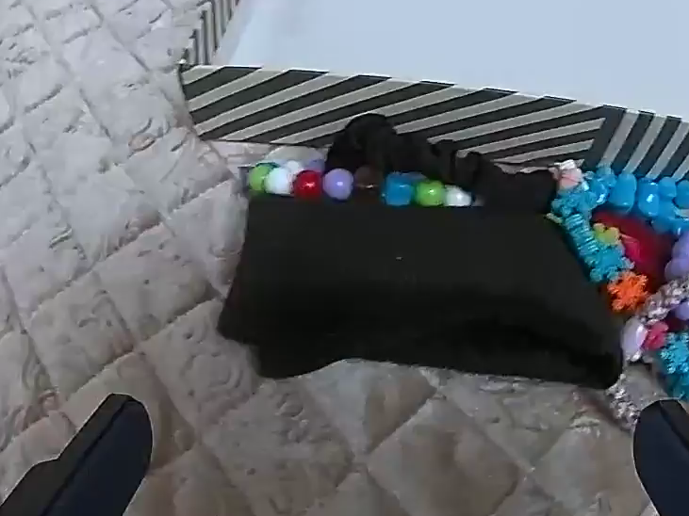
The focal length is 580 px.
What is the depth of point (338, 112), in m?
0.192
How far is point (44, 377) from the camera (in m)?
0.151
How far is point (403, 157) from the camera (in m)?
0.167
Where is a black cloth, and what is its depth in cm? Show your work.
Position in the image: (475, 288)
Edges: (232, 286), (602, 295)
Span in the image = √((602 − 232)² + (295 − 286)²) = 370 px
Actual span ≈ 10.1 cm
Distance from the camera = focal length × actual span ÷ span in the image = 580 × 10.1 ÷ 370 = 15.8 cm
